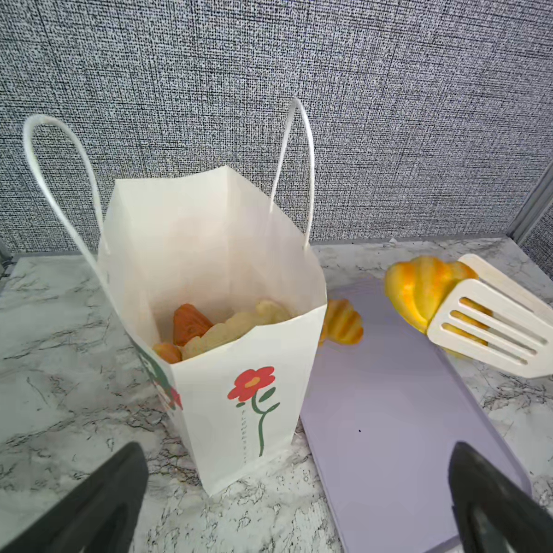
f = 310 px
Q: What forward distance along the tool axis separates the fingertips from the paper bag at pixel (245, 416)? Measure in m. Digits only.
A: 0.120
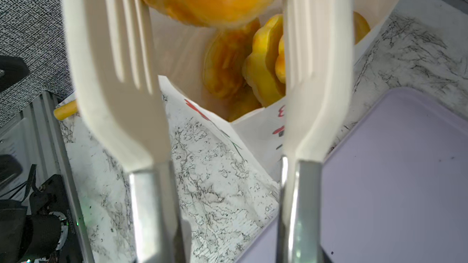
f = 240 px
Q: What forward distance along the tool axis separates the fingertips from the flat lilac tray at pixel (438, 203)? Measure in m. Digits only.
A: 0.149
